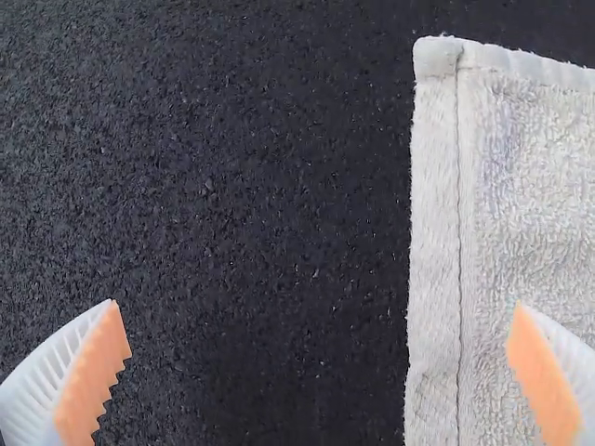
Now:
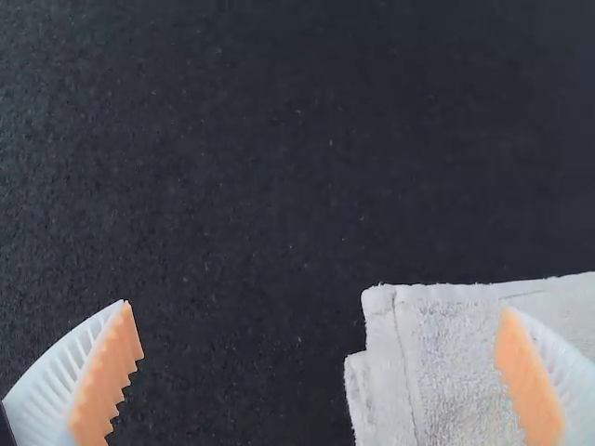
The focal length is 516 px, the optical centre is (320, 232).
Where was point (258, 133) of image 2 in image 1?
[279, 376]
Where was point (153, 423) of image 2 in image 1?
out of view
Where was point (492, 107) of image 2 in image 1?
out of view
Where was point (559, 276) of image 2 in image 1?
out of view
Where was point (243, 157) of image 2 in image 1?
[251, 420]
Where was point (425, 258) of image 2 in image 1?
out of view
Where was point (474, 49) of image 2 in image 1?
out of view
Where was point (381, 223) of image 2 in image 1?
out of view
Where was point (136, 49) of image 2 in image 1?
[72, 172]
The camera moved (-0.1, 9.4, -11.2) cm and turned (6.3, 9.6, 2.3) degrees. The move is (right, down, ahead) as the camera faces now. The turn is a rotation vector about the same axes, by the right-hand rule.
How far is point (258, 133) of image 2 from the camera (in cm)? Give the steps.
Same point in image 1: (279, 376)
Lens distortion: too large to triangulate
Estimated depth ~ 22.7 cm
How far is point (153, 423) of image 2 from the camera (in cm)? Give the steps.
Same point in image 1: out of view, so can't triangulate
Estimated depth ~ 18.4 cm
